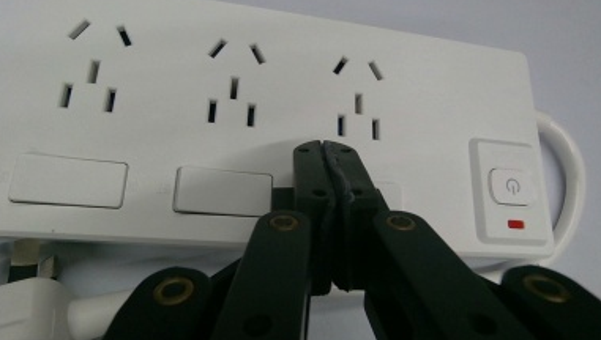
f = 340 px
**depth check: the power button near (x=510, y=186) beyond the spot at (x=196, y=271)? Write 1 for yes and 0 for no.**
1

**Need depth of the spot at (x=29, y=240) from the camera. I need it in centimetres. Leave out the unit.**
10

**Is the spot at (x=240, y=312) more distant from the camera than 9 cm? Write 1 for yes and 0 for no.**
0

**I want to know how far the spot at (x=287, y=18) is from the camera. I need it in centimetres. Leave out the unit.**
12

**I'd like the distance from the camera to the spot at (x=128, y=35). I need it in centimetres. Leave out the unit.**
11

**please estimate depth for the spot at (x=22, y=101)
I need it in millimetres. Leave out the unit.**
100

